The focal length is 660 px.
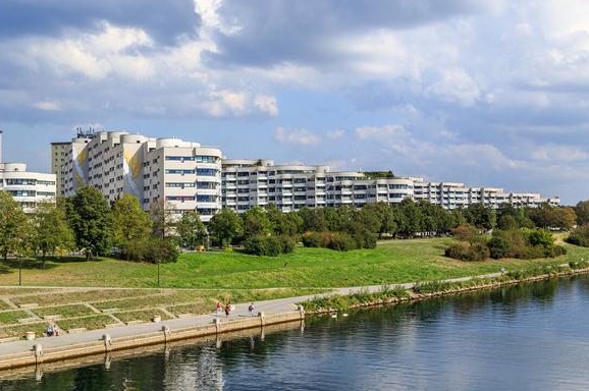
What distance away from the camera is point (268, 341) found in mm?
60920

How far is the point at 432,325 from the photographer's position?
69.4 meters

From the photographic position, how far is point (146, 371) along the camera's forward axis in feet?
163

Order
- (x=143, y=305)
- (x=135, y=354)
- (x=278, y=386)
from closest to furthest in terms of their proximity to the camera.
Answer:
(x=278, y=386), (x=135, y=354), (x=143, y=305)

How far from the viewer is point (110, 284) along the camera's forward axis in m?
79.7

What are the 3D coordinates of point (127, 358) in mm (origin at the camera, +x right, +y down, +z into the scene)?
(-13648, 13393, 53737)

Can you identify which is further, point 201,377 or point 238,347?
point 238,347

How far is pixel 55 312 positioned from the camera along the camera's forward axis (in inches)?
2501

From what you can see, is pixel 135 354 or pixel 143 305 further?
pixel 143 305

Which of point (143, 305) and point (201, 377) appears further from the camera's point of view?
point (143, 305)

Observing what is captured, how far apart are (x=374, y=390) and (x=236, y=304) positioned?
112 ft

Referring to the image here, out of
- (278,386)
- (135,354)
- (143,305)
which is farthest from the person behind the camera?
(143,305)

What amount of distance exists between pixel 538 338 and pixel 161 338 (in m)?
34.9

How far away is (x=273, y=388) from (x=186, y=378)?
7.04 metres

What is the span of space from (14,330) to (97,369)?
1229 cm

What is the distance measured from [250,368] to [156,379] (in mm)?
7405

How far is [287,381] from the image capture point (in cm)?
4667

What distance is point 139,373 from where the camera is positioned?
49.1 metres

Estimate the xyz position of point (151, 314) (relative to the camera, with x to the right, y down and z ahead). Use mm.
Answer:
(-14752, 12228, 67581)

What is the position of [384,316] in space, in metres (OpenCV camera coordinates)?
(10.29, 13.79, 75.45)

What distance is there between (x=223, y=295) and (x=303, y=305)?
9422 millimetres

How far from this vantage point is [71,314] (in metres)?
63.7

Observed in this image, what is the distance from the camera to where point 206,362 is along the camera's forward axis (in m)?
52.6
